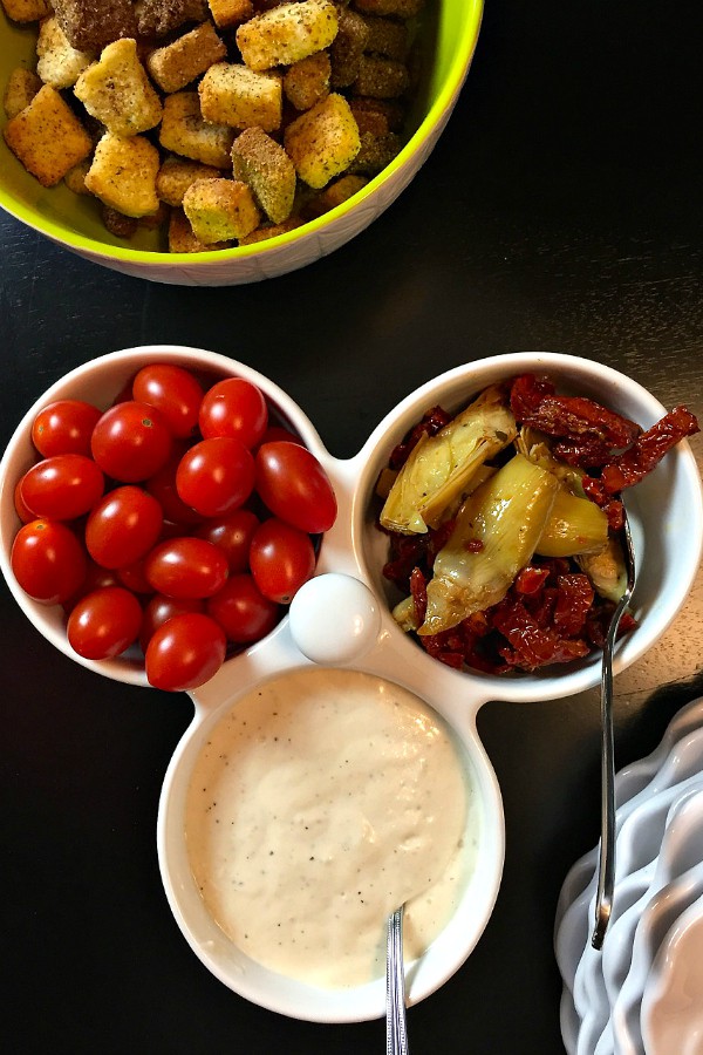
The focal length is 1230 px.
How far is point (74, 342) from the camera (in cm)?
42.8
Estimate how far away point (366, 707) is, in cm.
38.2
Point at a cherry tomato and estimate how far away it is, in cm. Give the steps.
Pixel: (295, 487)
Edge pixels: (264, 444), (327, 530)
Apparent span = sqrt((327 - 264)^2 + (530 - 444)^2) = 107 px
True span: about 3.1 cm
Depth = focal length * true span / apparent span = 1230 * 3.1 / 107 = 35.6 cm
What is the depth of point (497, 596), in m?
0.360
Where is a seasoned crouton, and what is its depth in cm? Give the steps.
Pixel: (120, 90)
Edge pixels: (103, 48), (137, 134)
Apparent span = sqrt((137 - 103)^2 + (134 - 48)^2) = 92 px
True span: about 2.8 cm
Depth = focal length * true span / apparent span = 1230 * 2.8 / 92 = 37.4 cm
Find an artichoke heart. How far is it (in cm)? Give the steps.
Pixel: (489, 543)
Edge pixels: (425, 634), (538, 465)
Apparent span = sqrt((538 - 425)^2 + (634 - 465)^2) = 203 px
True span: about 5.9 cm
Depth = focal length * true span / apparent span = 1230 * 5.9 / 203 = 35.7 cm
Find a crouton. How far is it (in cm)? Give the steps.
Pixel: (265, 172)
Edge pixels: (245, 130), (287, 218)
Apparent span = sqrt((287 - 245)^2 + (218 - 130)^2) = 98 px
True span: about 2.9 cm
Depth = focal length * true span / apparent span = 1230 * 2.9 / 98 = 36.4 cm
